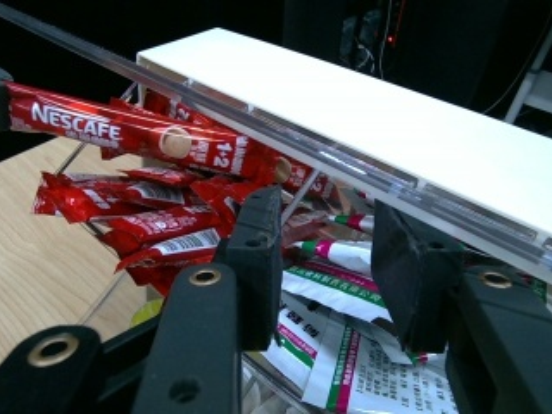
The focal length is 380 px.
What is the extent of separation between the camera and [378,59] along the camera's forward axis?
1653 mm

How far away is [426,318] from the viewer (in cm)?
7.8

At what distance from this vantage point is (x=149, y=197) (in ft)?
0.587

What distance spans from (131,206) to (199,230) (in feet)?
0.120

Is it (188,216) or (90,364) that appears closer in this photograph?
(90,364)

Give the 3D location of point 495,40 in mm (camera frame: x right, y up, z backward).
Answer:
(789, 598, -1290)

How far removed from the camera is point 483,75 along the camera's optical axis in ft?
4.506

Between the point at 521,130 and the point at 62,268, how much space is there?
1.453 feet

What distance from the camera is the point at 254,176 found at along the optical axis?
0.189m

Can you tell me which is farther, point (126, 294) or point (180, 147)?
point (126, 294)

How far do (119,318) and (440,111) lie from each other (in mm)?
346

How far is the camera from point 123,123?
0.177 metres

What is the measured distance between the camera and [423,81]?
1.555 m

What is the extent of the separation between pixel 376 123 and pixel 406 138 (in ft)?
0.053

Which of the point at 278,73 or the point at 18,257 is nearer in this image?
the point at 278,73

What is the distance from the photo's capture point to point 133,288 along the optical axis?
15.87 inches

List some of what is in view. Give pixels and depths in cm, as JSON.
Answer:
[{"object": "long red nescafe stick sachet", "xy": [131, 130], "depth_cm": 17.9}]

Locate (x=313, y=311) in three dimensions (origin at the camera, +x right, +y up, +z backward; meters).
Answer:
(0.017, -0.046, -0.165)
